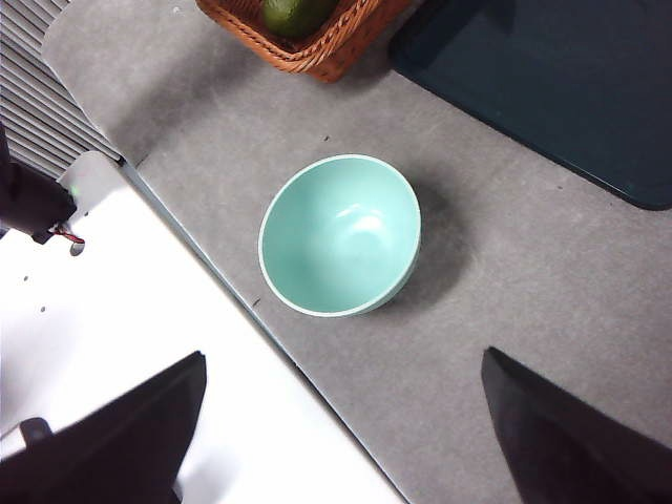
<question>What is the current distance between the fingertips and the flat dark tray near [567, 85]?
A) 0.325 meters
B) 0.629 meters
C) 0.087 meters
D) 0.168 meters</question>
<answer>A</answer>
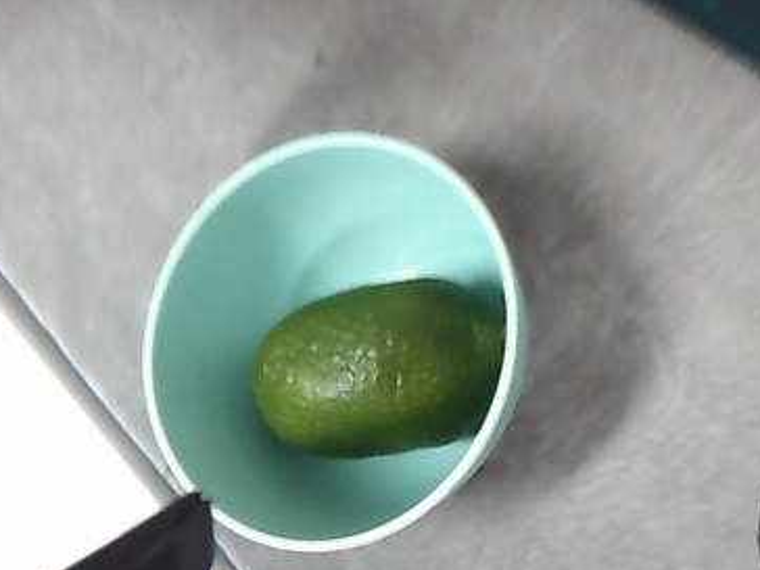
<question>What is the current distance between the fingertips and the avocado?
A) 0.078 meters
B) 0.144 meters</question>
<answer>B</answer>
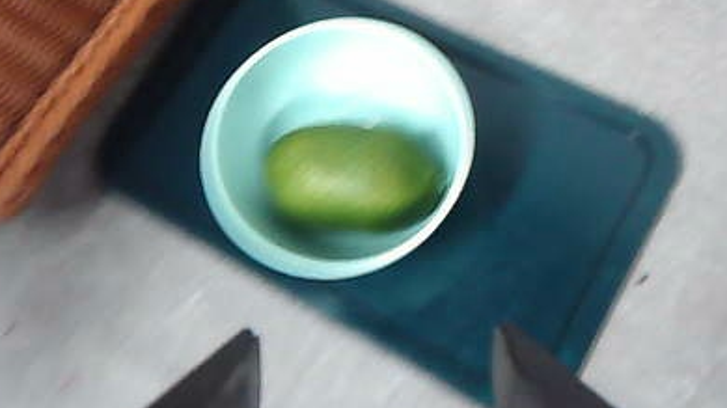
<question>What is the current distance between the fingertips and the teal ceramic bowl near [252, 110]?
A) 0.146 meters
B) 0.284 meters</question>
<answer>B</answer>
